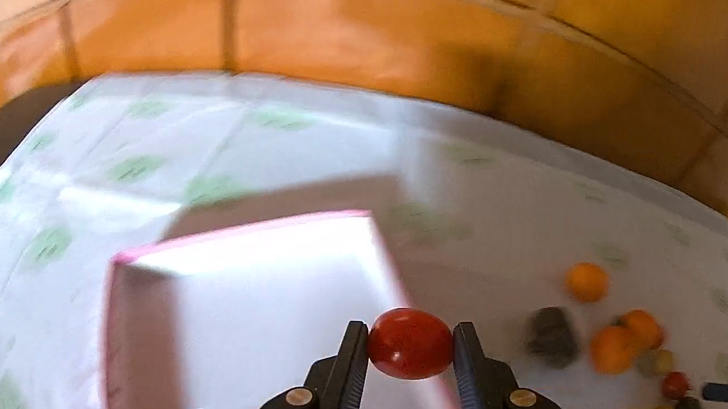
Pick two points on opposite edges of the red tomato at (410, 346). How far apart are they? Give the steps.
Real span ≈ 2.4 cm
Opposite edges: (410, 308), (410, 379)
Span in pixels = 379 - 308 = 71 px
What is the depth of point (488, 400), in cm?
7.5
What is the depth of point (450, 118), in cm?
40.2
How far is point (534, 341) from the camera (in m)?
0.210
